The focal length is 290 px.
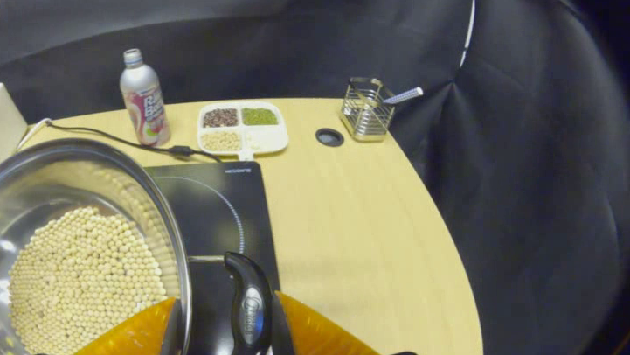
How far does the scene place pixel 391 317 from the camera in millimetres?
301

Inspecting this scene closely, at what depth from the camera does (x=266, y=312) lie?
12.4 centimetres

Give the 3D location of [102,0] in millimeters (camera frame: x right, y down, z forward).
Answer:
(-392, -454, 353)

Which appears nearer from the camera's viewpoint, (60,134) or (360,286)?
(360,286)

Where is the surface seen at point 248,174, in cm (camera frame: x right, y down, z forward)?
(-8.6, -0.5, 35.9)

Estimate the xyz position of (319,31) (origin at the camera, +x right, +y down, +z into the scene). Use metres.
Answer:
(0.040, -0.382, 0.580)

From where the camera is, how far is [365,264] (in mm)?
347

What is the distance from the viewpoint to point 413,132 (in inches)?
35.06

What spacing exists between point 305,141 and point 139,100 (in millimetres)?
288

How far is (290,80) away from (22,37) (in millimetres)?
691

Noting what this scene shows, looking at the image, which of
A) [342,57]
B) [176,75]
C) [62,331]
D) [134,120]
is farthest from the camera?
[342,57]

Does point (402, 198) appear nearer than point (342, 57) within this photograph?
Yes

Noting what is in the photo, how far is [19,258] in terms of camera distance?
0.134m

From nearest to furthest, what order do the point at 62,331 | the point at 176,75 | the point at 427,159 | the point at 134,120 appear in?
the point at 62,331 < the point at 134,120 < the point at 176,75 < the point at 427,159

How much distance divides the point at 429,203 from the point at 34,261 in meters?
0.532

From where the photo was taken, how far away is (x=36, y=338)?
0.099m

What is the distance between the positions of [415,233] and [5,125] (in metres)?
0.810

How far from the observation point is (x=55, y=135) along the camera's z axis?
1.326 ft

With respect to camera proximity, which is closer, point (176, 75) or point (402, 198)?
point (402, 198)

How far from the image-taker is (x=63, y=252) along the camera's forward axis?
155 millimetres

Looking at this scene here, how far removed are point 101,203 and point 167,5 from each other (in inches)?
20.52

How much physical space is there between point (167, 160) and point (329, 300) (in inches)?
13.70

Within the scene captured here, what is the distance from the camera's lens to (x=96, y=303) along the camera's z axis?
141mm
